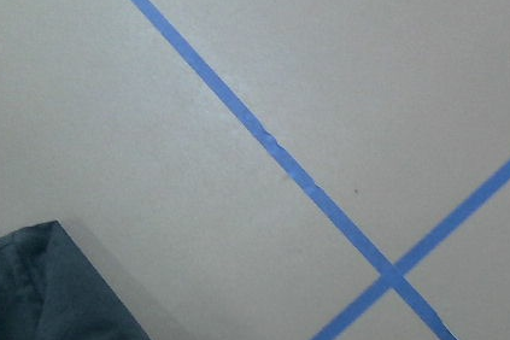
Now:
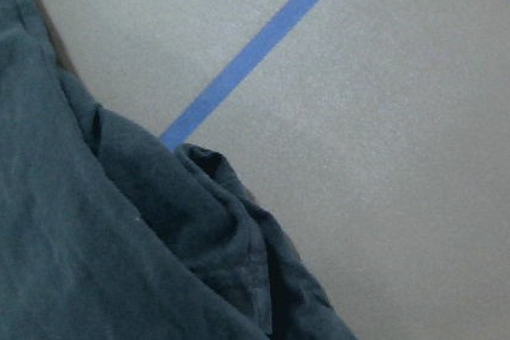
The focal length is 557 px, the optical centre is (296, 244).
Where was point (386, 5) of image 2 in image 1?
out of view
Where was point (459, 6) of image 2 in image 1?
out of view
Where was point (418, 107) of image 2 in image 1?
out of view
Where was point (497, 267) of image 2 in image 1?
out of view
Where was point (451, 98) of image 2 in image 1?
out of view
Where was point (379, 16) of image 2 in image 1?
out of view
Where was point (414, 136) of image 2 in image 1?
out of view
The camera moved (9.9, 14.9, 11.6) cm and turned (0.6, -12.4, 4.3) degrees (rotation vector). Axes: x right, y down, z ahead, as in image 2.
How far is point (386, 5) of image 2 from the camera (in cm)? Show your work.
Same point in image 1: out of view, so can't triangulate
Depth by eye ≈ 21.1 cm
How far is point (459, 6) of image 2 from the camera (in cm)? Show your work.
Same point in image 1: out of view, so can't triangulate
Depth by eye ≈ 20.2 cm
